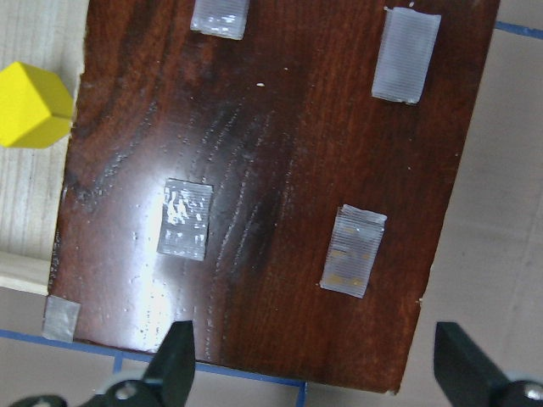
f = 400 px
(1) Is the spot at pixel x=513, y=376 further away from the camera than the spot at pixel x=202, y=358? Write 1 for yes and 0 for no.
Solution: 1
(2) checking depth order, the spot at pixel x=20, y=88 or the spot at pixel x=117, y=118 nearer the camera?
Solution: The spot at pixel x=117, y=118, by the look of it.
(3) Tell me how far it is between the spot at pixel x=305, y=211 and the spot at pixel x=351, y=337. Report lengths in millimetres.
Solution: I'd say 93 mm.
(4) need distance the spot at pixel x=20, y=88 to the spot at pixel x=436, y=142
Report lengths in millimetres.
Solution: Roughly 294 mm.
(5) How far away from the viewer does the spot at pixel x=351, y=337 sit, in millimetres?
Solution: The camera is 271 mm from the spot at pixel x=351, y=337.
